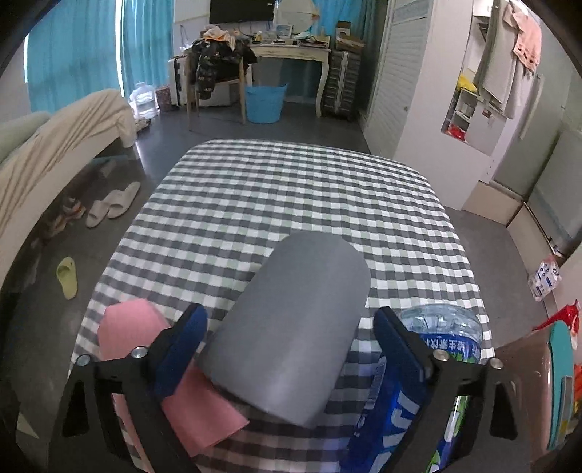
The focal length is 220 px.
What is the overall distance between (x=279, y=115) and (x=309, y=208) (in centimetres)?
182.5

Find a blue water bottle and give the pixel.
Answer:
(451, 344)

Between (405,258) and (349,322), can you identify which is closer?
(349,322)

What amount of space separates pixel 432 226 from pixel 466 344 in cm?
19.3

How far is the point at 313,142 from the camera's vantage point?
1.483 metres

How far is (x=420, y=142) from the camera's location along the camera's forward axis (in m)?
0.897

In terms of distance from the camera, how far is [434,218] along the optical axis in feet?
0.818

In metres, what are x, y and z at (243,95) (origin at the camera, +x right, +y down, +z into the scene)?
(-0.377, -1.170, 1.449)

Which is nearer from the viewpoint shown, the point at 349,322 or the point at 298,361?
the point at 298,361

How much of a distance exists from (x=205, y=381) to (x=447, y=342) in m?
0.124

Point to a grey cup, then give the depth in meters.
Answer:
(294, 320), 0.093 meters

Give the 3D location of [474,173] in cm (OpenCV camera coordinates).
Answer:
(106.5, -41.5, 92.9)

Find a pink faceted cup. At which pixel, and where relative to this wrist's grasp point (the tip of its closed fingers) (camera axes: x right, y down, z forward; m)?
[205,413], offset (-0.042, 0.045, -0.050)

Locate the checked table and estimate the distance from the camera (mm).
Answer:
(291, 189), 257 mm

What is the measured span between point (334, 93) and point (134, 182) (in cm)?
179.9

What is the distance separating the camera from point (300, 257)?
0.118 m

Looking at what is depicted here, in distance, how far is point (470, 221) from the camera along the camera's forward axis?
3.635ft

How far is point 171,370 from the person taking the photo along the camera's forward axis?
0.067 metres

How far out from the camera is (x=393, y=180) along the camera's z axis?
11.53 inches

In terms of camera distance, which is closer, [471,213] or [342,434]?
[342,434]

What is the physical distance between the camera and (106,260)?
0.715 metres
